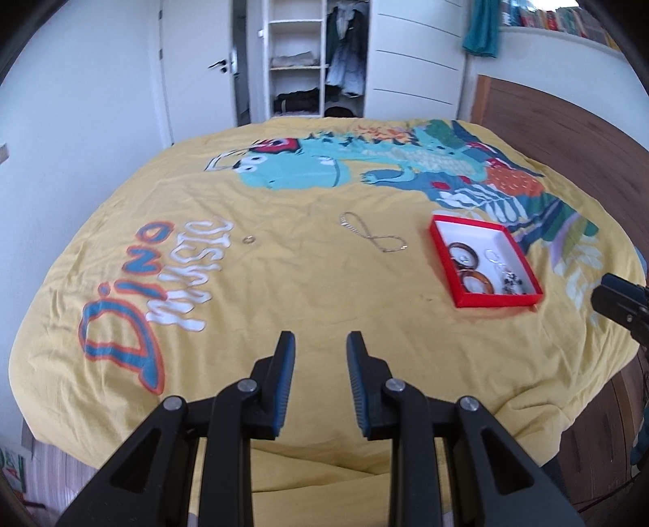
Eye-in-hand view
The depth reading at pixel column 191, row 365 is 10.5 inches.
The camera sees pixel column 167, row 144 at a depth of 73.7 inches.
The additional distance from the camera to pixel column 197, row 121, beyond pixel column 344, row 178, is 40.2 inches.
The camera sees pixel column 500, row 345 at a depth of 11.5 inches.
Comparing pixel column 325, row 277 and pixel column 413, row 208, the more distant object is pixel column 413, row 208.
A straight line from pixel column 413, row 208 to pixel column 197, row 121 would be 81.0 inches long.
